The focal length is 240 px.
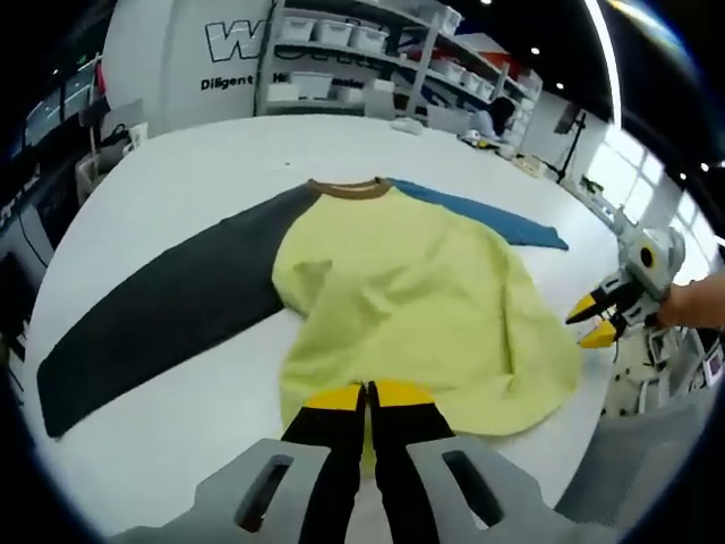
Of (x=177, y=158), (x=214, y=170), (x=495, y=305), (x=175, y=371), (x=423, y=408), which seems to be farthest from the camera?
(x=177, y=158)

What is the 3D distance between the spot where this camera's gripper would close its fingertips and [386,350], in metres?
0.04

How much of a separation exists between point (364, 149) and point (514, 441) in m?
0.61

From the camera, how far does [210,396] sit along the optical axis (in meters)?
0.12

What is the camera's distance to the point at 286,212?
0.27 meters

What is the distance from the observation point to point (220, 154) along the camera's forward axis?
0.40 meters

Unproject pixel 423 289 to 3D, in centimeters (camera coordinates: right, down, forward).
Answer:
(5.1, 1.7, 21.3)

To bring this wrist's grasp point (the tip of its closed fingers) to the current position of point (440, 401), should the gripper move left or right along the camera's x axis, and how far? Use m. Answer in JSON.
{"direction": "right", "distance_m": 0.051}

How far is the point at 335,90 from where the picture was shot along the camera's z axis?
6.719 feet

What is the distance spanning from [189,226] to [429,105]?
57.30 inches

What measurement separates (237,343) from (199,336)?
32 mm

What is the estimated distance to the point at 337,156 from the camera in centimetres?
45.9

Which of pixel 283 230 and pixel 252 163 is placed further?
pixel 252 163

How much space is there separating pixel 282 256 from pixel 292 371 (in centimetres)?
11.3

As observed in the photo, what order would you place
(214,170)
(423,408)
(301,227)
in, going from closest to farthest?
(423,408), (301,227), (214,170)

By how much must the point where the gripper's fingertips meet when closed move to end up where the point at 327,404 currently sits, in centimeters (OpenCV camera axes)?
(-1.3, 0.1, -4.2)

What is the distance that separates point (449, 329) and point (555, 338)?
132 millimetres

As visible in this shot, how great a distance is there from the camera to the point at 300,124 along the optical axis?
2.211 ft

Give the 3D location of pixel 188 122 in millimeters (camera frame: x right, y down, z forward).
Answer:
(-1738, -1438, 1513)

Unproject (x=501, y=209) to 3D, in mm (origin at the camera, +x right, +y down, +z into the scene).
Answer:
(293, -134, 452)

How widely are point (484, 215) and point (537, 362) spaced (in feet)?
0.93

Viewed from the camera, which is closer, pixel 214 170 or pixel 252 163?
pixel 214 170

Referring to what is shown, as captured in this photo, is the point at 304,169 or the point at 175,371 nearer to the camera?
the point at 175,371

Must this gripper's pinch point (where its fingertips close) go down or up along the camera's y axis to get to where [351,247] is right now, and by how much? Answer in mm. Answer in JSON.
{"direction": "up", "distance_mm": 74}

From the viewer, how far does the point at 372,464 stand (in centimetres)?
11.0

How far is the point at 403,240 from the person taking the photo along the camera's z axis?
269 millimetres

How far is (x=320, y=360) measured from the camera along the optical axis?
0.14 metres
